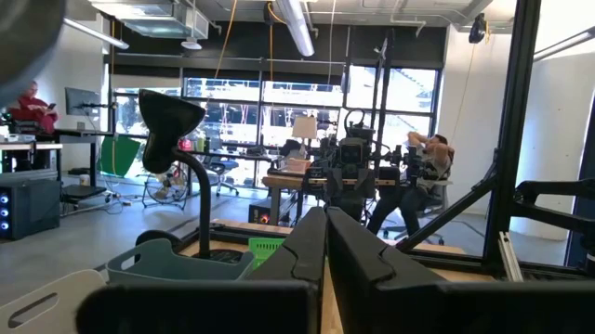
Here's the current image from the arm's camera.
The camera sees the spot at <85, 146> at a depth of three hundred ninety centimetres.
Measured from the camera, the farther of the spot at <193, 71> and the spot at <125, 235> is the spot at <193, 71>.
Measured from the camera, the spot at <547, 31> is three hundred fifty-two centimetres away.
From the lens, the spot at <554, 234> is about three hundred sixty-seven centimetres away.
